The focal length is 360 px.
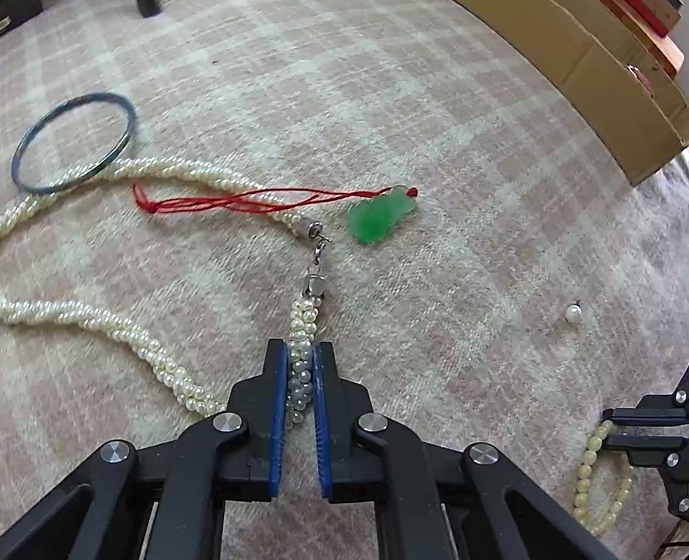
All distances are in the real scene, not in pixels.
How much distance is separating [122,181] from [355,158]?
4.01 inches

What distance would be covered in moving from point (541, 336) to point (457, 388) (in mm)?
52

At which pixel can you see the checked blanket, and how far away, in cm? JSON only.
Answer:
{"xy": [354, 65], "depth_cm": 17.6}

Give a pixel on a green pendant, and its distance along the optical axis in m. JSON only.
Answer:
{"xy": [381, 218], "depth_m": 0.143}

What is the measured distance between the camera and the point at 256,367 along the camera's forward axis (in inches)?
4.60

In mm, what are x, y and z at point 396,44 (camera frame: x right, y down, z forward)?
(38, -147, 193)

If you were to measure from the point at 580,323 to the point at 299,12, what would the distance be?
24.7 cm

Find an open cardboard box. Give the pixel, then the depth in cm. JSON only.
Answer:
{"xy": [559, 30], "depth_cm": 18.5}

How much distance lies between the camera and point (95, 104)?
13.6 centimetres

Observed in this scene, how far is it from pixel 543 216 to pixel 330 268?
12.0 cm

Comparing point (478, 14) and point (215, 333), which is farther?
point (478, 14)

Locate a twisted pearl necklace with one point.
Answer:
(60,310)

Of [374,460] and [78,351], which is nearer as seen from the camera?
[374,460]

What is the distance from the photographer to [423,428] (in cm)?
12.2

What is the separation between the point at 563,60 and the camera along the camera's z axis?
202 mm

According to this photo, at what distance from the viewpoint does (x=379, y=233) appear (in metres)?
0.143

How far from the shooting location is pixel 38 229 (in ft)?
0.366

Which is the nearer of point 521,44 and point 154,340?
point 154,340

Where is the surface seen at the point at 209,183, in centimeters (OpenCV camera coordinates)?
(-5.4, -3.9, 13.5)

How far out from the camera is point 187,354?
113 millimetres

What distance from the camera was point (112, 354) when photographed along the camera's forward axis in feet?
0.348

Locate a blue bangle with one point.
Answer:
[101, 95]
